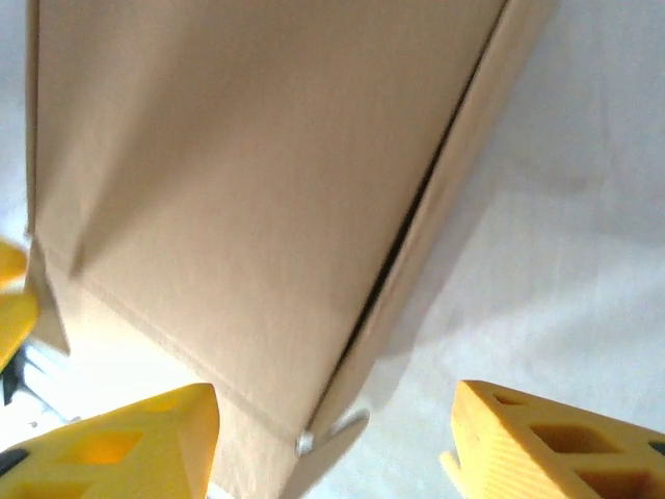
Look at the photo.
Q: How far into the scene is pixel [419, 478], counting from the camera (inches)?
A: 7.3 inches
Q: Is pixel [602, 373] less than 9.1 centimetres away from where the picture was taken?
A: no
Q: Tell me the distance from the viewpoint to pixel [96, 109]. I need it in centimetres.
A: 14.1 centimetres
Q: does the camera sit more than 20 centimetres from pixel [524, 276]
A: no
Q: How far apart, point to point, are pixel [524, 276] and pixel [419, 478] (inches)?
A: 4.2 inches
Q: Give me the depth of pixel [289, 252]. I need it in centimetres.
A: 12.0 centimetres
